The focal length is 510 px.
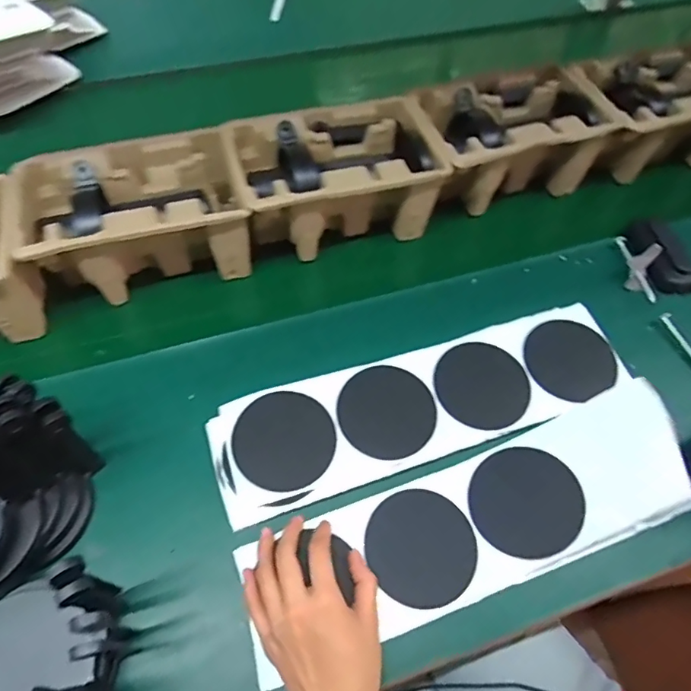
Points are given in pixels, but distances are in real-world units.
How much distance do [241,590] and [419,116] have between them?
0.533 metres

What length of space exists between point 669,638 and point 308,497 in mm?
770

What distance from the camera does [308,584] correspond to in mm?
386

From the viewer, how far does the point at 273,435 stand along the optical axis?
47.1cm

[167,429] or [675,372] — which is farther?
[675,372]

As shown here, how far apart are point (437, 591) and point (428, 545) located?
3.6cm

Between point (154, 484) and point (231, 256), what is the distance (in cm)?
24.8

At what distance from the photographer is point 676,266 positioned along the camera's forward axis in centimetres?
60.7

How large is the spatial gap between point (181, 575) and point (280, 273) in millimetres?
353

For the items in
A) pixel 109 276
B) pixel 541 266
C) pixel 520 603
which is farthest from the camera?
pixel 541 266

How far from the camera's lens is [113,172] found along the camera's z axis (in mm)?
538

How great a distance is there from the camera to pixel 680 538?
45.1 cm

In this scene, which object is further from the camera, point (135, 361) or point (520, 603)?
point (135, 361)

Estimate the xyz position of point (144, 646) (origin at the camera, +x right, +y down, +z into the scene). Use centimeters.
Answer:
(-15.4, 23.1, 39.4)

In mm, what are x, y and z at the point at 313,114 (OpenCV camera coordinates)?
(-38, -272, 604)

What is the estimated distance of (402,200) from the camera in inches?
23.12

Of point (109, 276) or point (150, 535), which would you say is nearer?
point (150, 535)

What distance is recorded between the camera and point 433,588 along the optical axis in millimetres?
421

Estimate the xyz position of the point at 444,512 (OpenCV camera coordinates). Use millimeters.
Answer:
(88, 147, 453)

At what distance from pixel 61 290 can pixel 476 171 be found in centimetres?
49.2

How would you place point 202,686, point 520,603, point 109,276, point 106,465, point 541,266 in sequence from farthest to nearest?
point 541,266 > point 109,276 > point 106,465 > point 520,603 > point 202,686

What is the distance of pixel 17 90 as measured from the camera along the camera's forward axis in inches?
28.92

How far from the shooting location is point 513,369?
529mm
